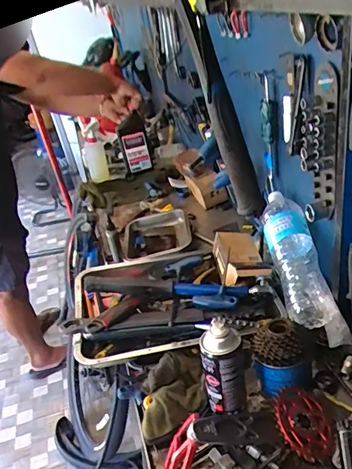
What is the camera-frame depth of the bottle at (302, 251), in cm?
88.5
